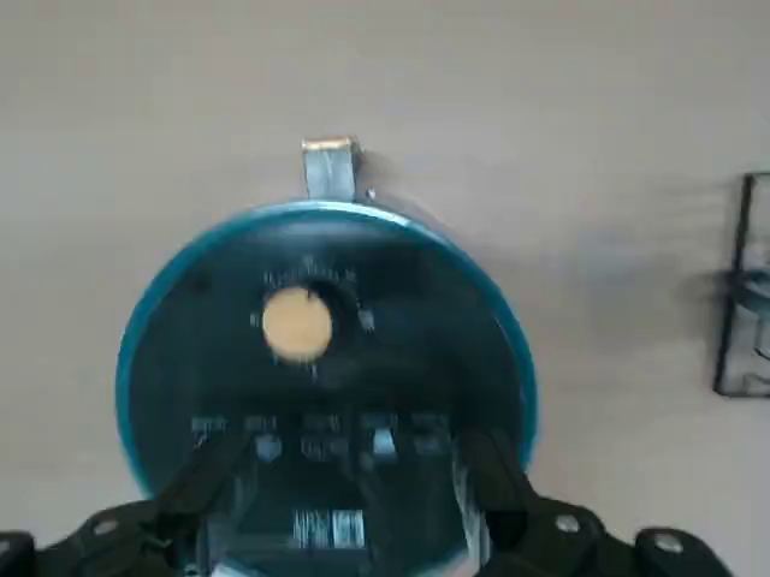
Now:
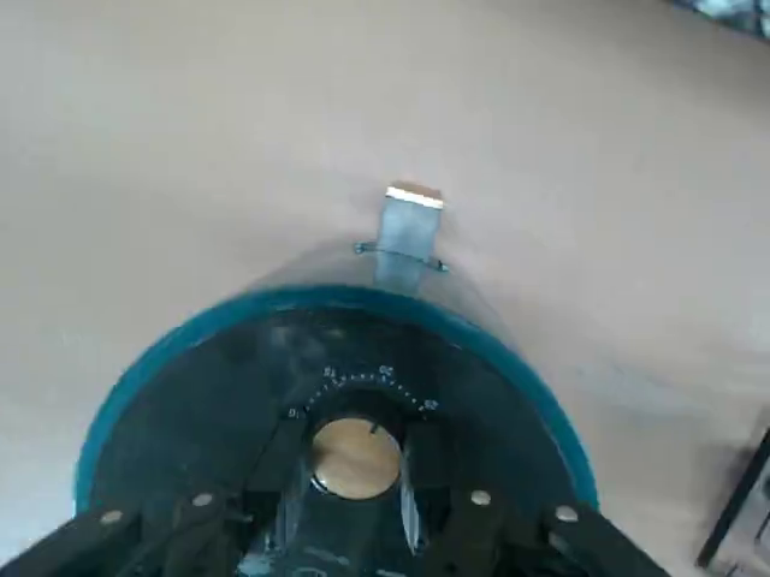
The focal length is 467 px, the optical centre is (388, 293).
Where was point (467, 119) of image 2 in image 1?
[368, 72]
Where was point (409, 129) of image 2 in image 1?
[323, 98]
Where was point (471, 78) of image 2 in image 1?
[358, 35]
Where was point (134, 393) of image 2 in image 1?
[138, 343]
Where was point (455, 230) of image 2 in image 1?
[393, 170]
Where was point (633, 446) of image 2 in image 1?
[618, 304]
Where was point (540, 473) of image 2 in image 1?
[452, 297]
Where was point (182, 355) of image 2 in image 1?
[161, 302]
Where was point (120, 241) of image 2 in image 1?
[122, 281]
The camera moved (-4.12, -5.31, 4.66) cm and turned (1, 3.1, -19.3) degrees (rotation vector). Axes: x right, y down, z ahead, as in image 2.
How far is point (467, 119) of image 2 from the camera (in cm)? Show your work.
In image 1: (368, 72)
Lens distortion: small
Corrected for the turn = (368, 72) rotated by (-1, -3.1, 19.3) degrees = (416, 83)
Disparity in x = 416 - 467 = -51 px
Pixels from centre = 416 - 388 = 28 px
Depth = (focal length * move right - pixels from centre * move ahead) / disparity = (467 * (-4.12) - 28 * 4.66) / (-51) = (-1924.04 - 130.48) / (-51) = -2054.52 / (-51) = 40.3 cm
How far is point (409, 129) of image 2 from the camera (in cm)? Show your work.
In image 1: (323, 98)
Lens distortion: small
Corrected for the turn = (323, 98) rotated by (-1, -3.1, 19.3) degrees = (365, 92)
Disparity in x = 365 - 409 = -44 px
Pixels from centre = 365 - 388 = -23 px
Depth = (focal length * move right - pixels from centre * move ahead) / disparity = (467 * (-4.12) - (-23) * 4.66) / (-44) = (-1924.04 - (-107.18)) / (-44) = -1816.86 / (-44) = 41.3 cm
